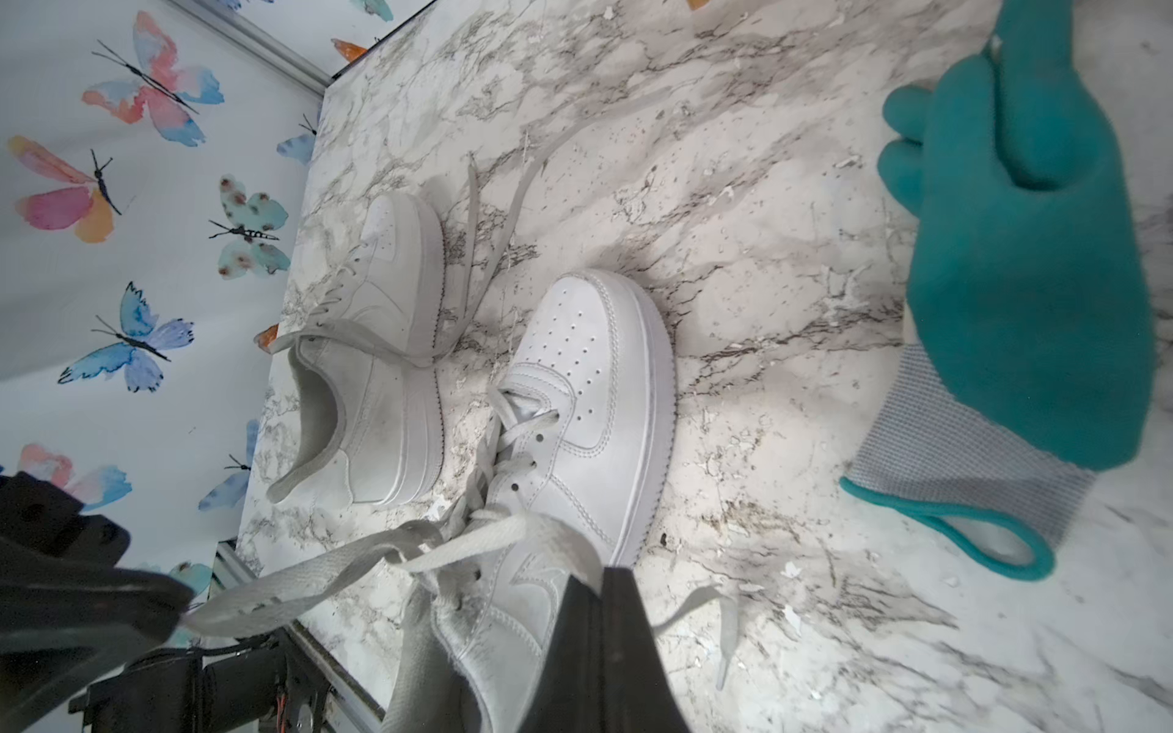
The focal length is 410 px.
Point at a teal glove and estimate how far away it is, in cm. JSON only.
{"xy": [1028, 296], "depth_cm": 14.5}
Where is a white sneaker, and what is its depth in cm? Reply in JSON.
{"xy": [372, 431], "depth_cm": 31.4}
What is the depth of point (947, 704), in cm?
16.0
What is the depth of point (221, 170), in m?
0.633
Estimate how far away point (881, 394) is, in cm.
18.7
